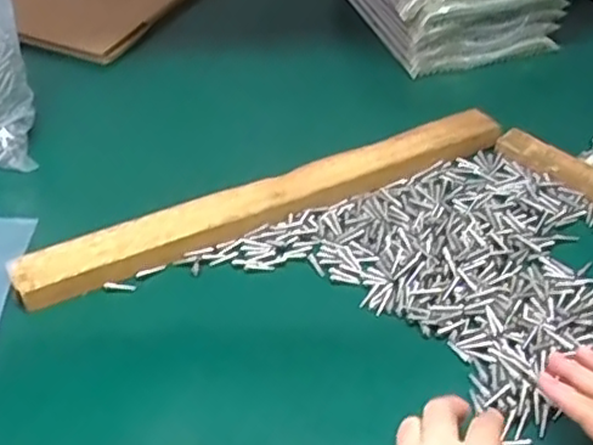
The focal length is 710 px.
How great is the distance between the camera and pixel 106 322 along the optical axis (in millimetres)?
546

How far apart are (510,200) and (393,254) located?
132 millimetres

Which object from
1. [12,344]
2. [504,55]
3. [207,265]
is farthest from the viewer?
[504,55]

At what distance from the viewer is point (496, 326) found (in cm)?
51.9

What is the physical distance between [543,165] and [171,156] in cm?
40.2

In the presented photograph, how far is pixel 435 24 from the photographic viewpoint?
70.7cm

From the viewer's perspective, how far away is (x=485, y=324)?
521 millimetres

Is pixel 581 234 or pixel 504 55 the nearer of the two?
pixel 581 234

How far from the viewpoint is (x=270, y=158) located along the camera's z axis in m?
0.823

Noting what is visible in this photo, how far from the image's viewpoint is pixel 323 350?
1.732ft

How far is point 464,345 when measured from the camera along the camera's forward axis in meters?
0.514

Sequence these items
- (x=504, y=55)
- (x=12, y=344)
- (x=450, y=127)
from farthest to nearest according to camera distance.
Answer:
1. (x=504, y=55)
2. (x=450, y=127)
3. (x=12, y=344)

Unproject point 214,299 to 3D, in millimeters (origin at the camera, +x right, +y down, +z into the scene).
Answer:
(-63, 59, 555)

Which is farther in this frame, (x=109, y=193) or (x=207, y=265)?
(x=109, y=193)

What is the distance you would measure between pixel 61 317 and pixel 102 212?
11.00 inches

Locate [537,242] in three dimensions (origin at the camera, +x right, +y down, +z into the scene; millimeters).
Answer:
(204, 17, 588)

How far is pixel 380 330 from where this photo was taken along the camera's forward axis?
53.5 centimetres

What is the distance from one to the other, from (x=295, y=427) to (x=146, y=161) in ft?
1.362

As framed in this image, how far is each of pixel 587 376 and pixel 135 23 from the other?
0.638 m

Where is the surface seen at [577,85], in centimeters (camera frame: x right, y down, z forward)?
(35.4, -17.2, 86.8)

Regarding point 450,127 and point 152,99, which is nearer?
point 450,127

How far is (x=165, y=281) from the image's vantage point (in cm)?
57.3

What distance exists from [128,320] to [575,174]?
41.3 centimetres
